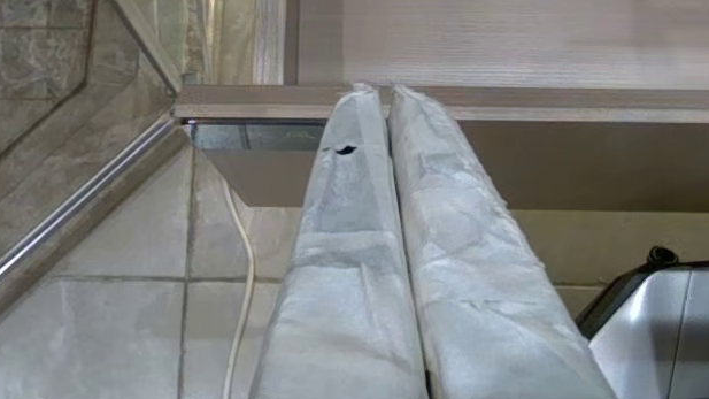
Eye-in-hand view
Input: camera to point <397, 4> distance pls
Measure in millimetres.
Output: 535 millimetres or so.
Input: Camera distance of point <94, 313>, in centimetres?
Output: 74.1 centimetres, roughly.
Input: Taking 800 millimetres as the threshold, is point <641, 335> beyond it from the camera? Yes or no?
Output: no
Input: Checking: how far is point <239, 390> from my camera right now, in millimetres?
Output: About 736 millimetres from the camera.
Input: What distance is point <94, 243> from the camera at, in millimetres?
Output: 756 millimetres or so.
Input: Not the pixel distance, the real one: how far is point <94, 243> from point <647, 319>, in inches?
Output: Roughly 20.4 inches.
